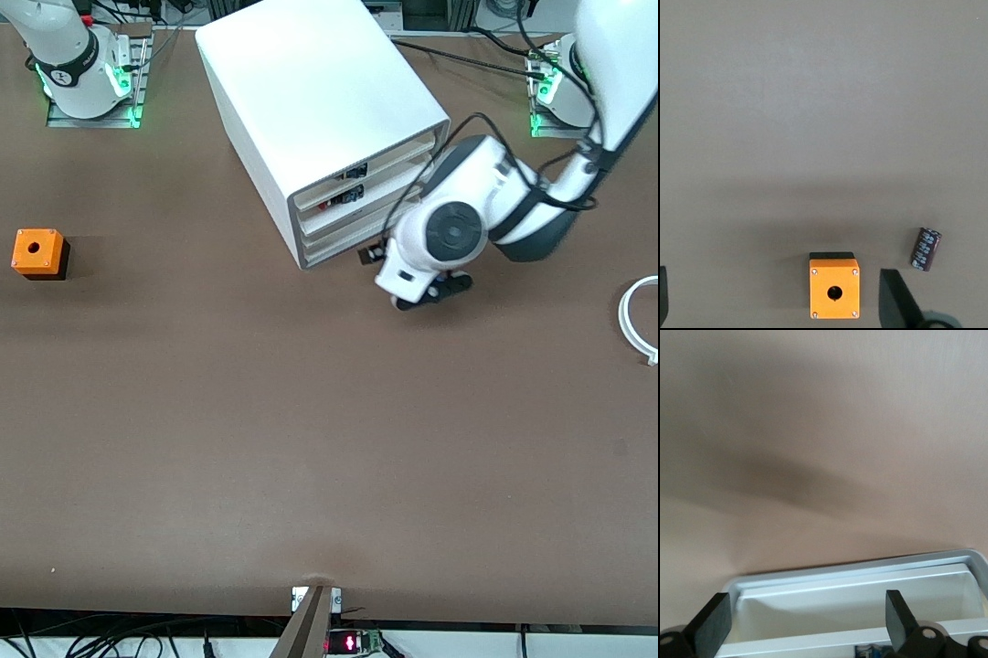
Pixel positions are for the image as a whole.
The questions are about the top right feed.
How far must I translate sideways so my jaws align with the orange cube seen at (833, 288)?
6.4 cm right.

wrist cam: the orange cube seen at (833, 288) above or below the jaws' center line, how far
20.0 cm down.

how far do I still have to push forward to be even with the orange cube seen at (833, 288)
36.3 cm.

